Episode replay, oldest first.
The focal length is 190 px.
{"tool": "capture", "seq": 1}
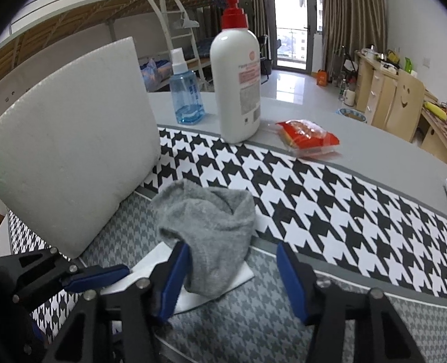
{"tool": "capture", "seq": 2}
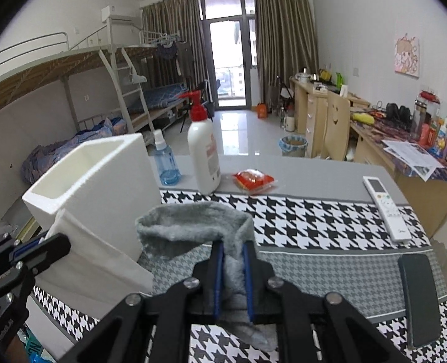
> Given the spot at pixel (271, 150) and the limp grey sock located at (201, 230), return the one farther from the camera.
the spot at pixel (271, 150)
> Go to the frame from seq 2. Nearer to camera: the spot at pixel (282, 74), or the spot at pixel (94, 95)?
The spot at pixel (94, 95) is in front.
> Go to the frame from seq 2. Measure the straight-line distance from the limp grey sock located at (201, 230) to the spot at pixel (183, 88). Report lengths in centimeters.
Roughly 377.4 cm in a straight line.
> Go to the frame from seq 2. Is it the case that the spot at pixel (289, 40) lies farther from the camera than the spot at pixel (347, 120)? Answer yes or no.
Yes
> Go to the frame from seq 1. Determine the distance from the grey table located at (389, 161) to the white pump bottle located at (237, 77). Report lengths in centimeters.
Just about 23.9 cm.
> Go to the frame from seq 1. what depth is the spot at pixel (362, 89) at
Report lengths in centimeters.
It's roughly 162.9 cm from the lens.
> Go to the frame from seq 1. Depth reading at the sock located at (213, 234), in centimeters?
The camera is 12.8 cm from the sock located at (213, 234).
